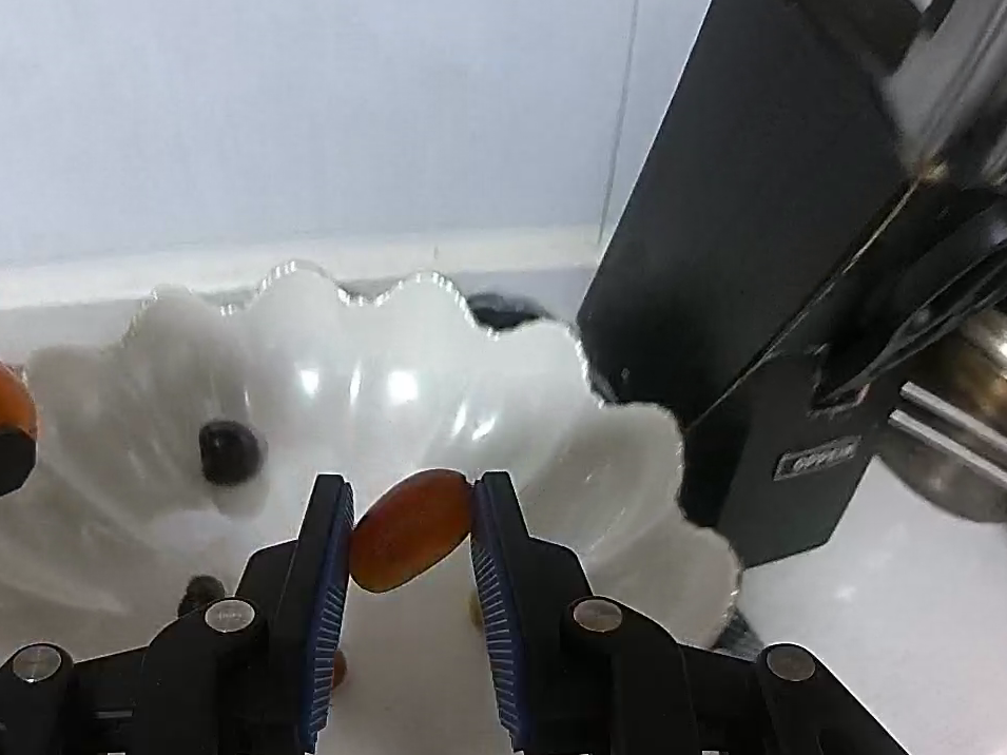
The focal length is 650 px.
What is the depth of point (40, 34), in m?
0.250
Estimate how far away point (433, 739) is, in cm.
19.1
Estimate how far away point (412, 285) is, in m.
0.293
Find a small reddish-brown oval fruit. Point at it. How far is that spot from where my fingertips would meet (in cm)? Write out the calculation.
Where the fingertips would meet: pixel (416, 496), depth ≈ 12.9 cm
Small reddish-brown oval fruit: pixel (422, 516), depth ≈ 11.8 cm
Ahead = object depth − fingertip depth = 11.8 − 12.9 = -1.1 cm
Right of the fingertips ≈ 0.1 cm
Down from the fingertips ≈ 0.1 cm
Straight-line distance = √(ahead² + right² + down²) = √((-1.1)² + 0.1² + 0.1²) = 1.1 cm
